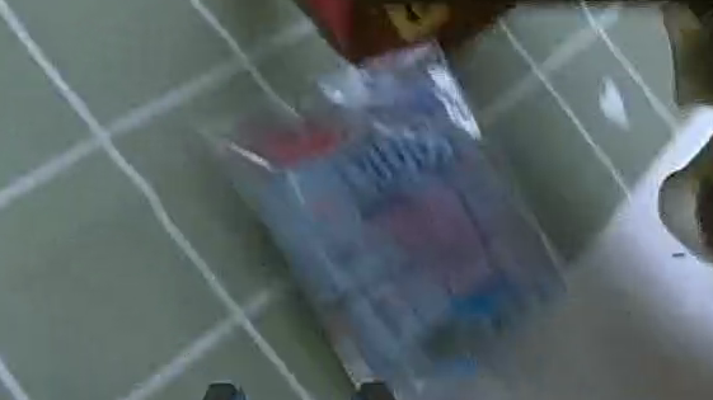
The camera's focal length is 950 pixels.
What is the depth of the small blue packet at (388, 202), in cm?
23.7
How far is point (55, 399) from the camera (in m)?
0.173
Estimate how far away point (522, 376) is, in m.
0.230
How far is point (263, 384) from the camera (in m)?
0.195
